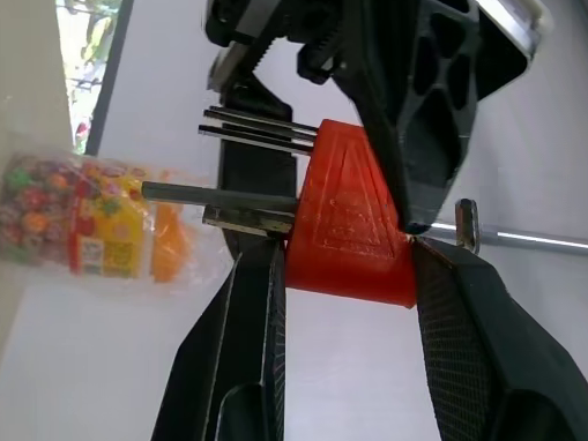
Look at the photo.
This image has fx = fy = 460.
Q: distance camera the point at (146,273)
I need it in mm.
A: 513mm
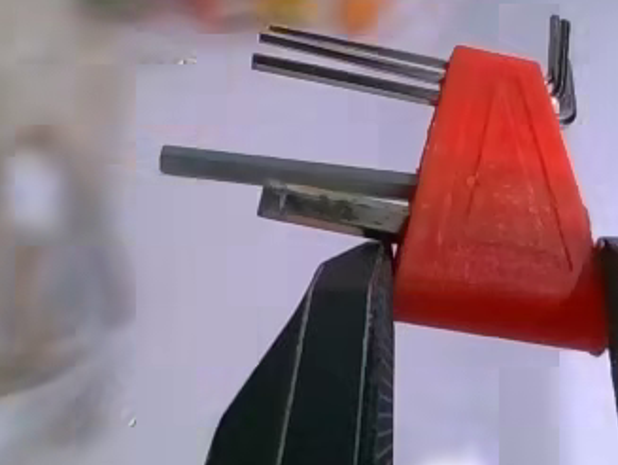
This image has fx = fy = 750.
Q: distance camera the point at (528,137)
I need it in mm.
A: 109mm
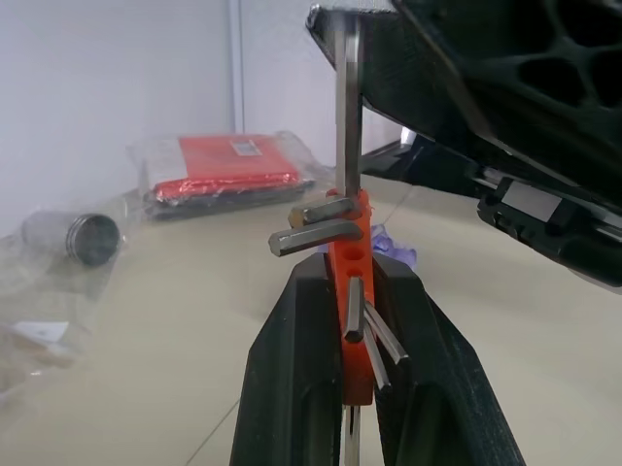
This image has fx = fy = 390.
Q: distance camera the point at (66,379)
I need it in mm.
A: 279mm
